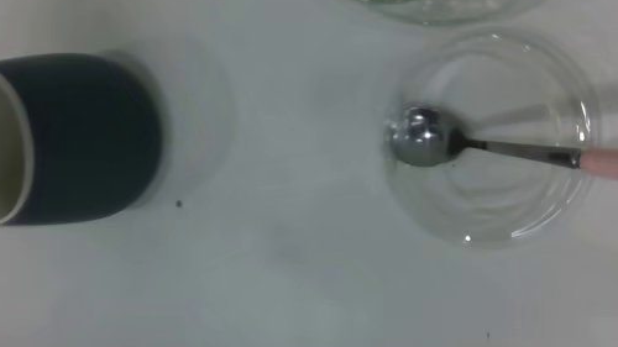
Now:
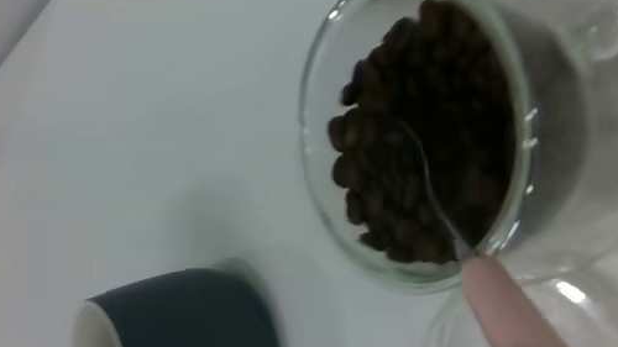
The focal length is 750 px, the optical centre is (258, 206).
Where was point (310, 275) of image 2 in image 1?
[205, 64]
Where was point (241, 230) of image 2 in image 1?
[126, 22]
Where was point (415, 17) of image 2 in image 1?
out of view
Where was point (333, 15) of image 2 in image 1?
out of view
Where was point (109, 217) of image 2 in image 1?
out of view
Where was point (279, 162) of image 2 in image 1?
out of view
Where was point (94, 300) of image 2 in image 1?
out of view
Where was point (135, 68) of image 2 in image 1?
out of view
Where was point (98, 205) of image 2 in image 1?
out of view
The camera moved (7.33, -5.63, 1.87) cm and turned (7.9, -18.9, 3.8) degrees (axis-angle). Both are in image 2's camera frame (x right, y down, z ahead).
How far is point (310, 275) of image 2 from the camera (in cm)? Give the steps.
Match in image 1: (205, 64)
Lens distortion: small
Corrected for the turn = (205, 64) rotated by (-7.9, 18.9, -3.8) degrees = (450, 163)
Shift in x = 450 - 310 = 140 px
Pixels from centre = 450 - 258 = 192 px
Depth = (focal length * move right - pixels from centre * move ahead) / shift = (750 * 7.33 - 192 * 1.87) / 140 = (5497.5 - 359.04) / 140 = 5138.46 / 140 = 36.7 cm
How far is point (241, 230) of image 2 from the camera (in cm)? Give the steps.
Match in image 1: (126, 22)
Lens distortion: small
Corrected for the turn = (126, 22) rotated by (-7.9, 18.9, -3.8) degrees = (368, 131)
Shift in x = 368 - 241 = 127 px
Pixels from centre = 368 - 258 = 110 px
Depth = (focal length * move right - pixels from centre * move ahead) / shift = (750 * 7.33 - 110 * 1.87) / 127 = (5497.5 - 205.7) / 127 = 5291.8 / 127 = 41.7 cm
